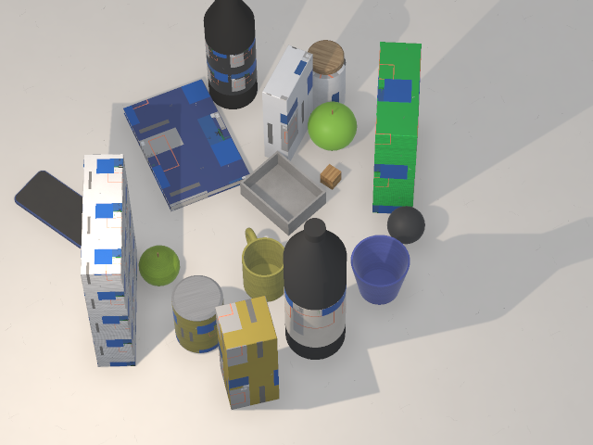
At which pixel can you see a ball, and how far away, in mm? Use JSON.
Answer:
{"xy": [406, 224], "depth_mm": 3407}

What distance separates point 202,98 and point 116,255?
0.511 metres

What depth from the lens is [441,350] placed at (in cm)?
336.3

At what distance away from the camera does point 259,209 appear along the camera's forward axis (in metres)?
3.478

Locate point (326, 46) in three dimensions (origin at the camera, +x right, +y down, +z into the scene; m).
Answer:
(0.045, -0.265, 3.479)

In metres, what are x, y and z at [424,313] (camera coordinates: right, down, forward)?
(0.189, 0.134, 3.393)

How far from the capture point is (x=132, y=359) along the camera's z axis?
333.5 cm

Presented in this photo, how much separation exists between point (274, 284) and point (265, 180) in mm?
210

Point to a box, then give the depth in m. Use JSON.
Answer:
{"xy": [288, 103], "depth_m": 3.381}

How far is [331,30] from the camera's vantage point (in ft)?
11.964

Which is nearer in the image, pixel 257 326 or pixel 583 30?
pixel 257 326

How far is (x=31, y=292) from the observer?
3.417 meters

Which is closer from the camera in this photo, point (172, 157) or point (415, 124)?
point (415, 124)

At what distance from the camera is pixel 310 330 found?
3277 mm

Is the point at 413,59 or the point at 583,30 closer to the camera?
the point at 413,59

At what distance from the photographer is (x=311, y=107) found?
11.567ft

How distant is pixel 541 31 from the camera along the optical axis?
3.641 metres

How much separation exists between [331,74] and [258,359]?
50.6 centimetres

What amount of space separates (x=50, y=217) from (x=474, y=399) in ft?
2.282
